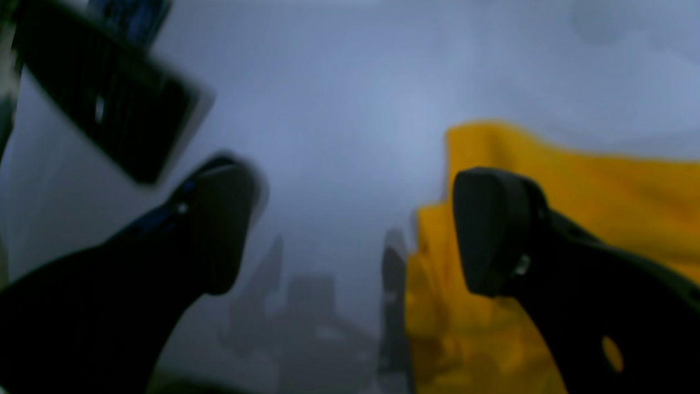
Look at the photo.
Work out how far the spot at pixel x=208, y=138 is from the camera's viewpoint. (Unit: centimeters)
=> Looks like 31.6 centimeters.
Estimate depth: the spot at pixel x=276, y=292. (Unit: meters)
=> Close to 0.281 meters.
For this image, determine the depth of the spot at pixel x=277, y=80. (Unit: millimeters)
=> I'd say 289 millimeters.
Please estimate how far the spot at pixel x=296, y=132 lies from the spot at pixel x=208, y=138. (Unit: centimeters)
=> Around 10.2 centimeters, point to point.
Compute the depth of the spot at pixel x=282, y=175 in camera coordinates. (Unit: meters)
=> The depth is 0.283 meters.
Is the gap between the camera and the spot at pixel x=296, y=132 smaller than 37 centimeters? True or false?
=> True
